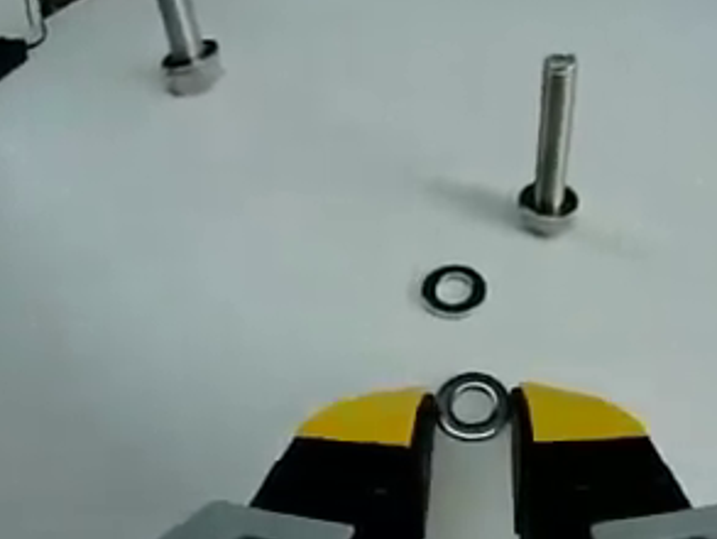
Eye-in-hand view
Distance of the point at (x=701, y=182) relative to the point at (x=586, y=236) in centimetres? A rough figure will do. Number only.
6
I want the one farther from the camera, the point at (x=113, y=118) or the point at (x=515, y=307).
point at (x=113, y=118)
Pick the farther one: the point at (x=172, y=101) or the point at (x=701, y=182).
point at (x=172, y=101)
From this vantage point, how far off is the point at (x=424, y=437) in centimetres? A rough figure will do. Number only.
11
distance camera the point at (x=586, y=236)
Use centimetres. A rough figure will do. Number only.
16
